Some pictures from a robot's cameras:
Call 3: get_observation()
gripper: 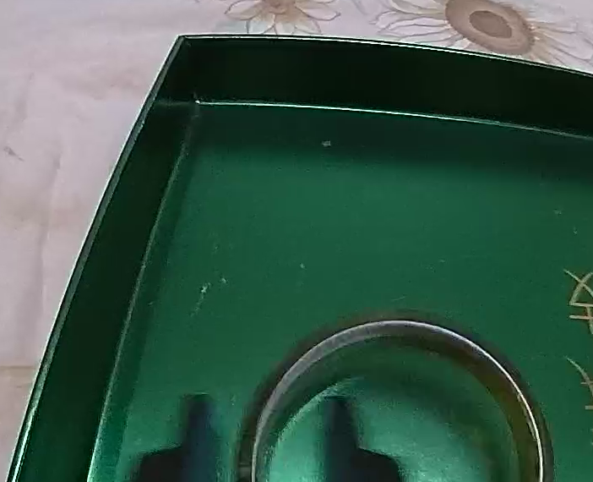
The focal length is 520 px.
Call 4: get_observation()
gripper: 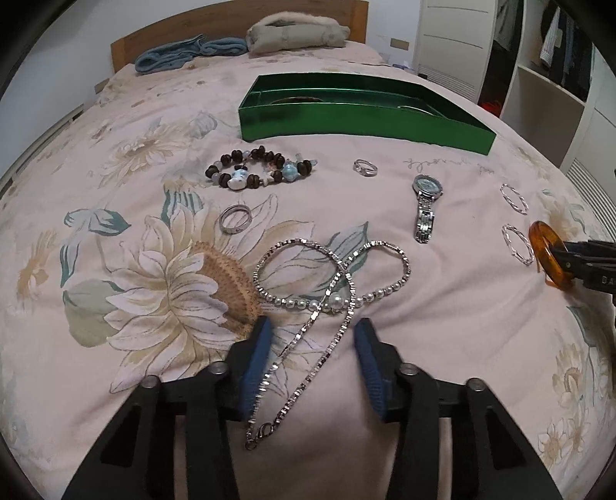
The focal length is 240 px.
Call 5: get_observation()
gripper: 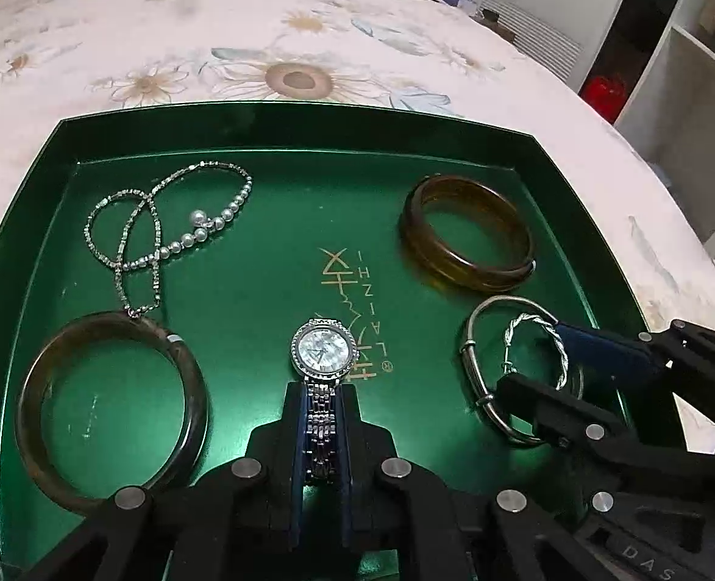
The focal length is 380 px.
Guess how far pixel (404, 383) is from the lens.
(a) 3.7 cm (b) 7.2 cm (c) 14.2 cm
c
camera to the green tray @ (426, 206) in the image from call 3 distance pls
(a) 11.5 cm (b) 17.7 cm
b
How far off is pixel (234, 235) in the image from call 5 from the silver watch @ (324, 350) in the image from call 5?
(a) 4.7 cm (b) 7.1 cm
b
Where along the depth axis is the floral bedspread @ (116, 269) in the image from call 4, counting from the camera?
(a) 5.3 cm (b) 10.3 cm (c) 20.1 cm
b
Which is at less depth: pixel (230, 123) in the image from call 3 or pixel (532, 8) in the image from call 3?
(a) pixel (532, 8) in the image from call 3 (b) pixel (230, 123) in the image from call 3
b
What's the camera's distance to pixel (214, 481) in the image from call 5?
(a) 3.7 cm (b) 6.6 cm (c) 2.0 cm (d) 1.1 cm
b
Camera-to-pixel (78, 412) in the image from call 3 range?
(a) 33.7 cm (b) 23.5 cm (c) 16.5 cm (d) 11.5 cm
d
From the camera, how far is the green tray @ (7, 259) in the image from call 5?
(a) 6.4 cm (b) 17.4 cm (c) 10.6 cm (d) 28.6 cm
c
